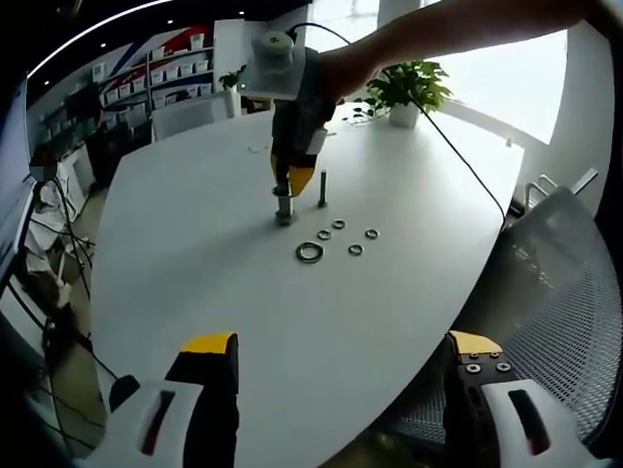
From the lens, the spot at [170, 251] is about 11.4 inches away.
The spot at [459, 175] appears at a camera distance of 20.1 inches.
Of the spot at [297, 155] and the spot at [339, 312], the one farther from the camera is the spot at [297, 155].
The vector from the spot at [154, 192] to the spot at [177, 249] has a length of 9.6 inches.
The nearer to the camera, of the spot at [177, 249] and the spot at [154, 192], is the spot at [177, 249].
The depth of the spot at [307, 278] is 10.2 inches.
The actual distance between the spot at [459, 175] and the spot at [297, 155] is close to 19.2 inches.
